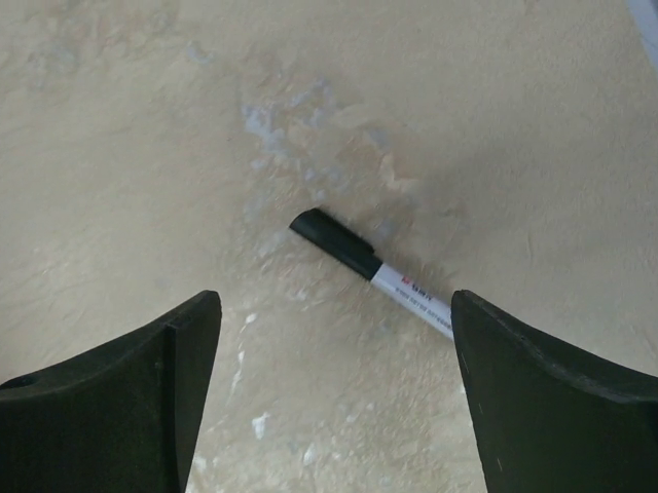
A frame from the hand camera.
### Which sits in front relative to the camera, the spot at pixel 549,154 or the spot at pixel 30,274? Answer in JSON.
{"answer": "spot at pixel 549,154"}

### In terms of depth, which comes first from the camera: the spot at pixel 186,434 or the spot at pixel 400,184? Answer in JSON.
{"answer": "spot at pixel 186,434"}

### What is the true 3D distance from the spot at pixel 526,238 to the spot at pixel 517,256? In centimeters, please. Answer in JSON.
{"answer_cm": 0.8}

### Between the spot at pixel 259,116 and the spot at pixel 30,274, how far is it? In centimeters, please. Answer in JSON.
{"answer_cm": 14.3}

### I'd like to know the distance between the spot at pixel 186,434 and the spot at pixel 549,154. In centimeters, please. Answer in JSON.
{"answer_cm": 16.8}

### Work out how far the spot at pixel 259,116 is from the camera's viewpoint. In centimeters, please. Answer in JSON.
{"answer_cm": 20.2}

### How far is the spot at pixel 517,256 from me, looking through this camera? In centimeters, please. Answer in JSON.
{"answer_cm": 18.6}

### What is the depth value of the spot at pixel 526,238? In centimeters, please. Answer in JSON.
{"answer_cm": 18.5}

